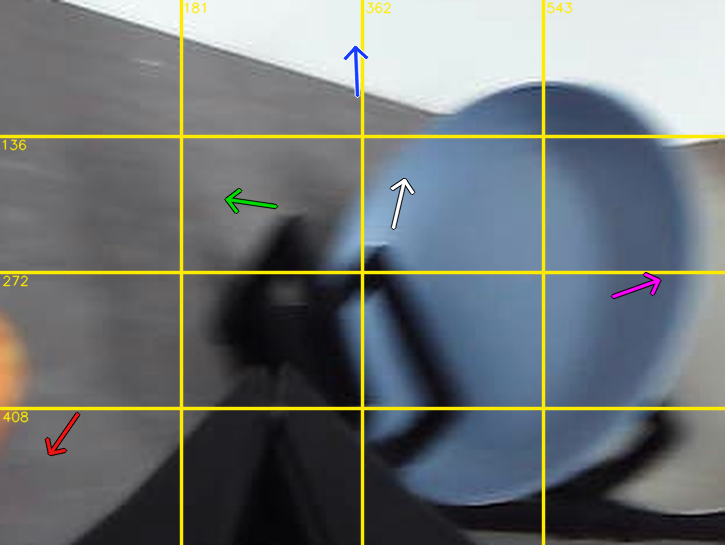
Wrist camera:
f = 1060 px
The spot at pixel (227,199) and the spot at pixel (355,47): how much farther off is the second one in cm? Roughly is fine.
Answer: The gap is 18 cm.
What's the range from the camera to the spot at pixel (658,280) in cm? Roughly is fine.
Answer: Roughly 46 cm from the viewpoint.
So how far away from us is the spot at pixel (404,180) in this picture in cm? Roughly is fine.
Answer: 56 cm.
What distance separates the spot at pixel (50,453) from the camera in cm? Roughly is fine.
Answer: Around 43 cm.
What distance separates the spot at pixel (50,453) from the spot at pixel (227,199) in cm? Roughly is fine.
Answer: It's about 25 cm.
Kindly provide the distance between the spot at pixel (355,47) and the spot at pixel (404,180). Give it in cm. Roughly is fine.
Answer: The distance is about 29 cm.
